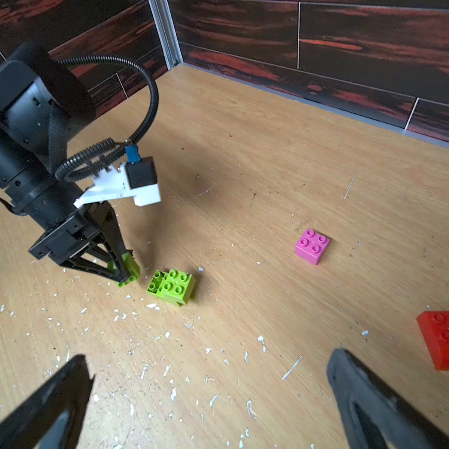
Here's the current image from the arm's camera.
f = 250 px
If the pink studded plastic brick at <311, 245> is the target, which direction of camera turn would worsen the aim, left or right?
Left.
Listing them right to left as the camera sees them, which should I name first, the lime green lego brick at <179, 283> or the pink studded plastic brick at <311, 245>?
The pink studded plastic brick.
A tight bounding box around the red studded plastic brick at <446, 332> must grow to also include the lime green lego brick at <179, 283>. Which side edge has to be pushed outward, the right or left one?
Left.
